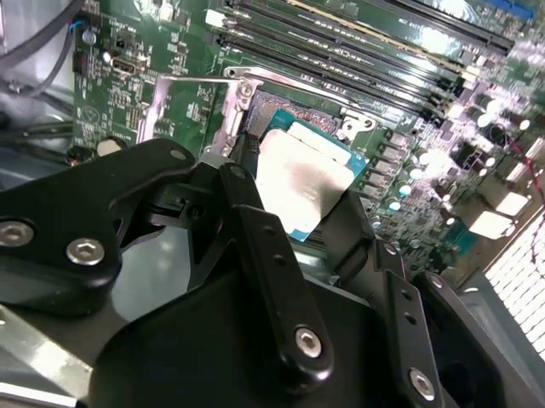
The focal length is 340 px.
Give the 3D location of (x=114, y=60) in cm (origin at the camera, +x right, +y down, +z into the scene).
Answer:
(-9.3, -8.4, 19.8)

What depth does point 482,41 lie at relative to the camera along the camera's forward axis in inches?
7.37

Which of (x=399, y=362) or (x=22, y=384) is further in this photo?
(x=22, y=384)

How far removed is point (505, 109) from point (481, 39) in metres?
0.053

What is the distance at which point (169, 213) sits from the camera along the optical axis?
0.107m

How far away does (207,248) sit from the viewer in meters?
0.110

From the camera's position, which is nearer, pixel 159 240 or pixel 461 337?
pixel 461 337

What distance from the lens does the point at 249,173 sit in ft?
0.384

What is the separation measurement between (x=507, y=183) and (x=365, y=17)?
0.142m

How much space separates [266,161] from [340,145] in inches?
1.31

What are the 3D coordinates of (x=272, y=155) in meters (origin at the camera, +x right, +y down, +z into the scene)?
(0.000, -0.020, 0.146)

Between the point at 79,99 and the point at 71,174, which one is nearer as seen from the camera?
the point at 71,174

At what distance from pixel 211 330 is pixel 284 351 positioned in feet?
0.051

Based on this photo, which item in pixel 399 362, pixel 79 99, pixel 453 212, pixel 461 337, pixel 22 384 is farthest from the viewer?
pixel 453 212

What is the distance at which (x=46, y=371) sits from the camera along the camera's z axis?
61 millimetres

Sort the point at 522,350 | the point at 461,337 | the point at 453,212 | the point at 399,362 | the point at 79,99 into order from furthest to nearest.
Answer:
1. the point at 453,212
2. the point at 79,99
3. the point at 522,350
4. the point at 461,337
5. the point at 399,362

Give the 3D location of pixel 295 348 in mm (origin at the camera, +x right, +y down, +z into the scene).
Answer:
(4, 27, 61)

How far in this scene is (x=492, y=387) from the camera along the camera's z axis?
83mm

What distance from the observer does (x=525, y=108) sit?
21.3 cm

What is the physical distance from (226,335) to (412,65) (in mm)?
197

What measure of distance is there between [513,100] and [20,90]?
33.5 centimetres

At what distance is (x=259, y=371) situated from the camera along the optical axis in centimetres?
6.2

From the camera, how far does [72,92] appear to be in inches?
9.36
